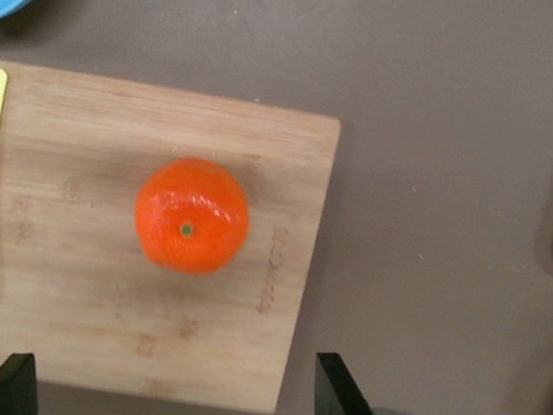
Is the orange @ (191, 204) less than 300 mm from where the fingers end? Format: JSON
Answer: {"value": true}
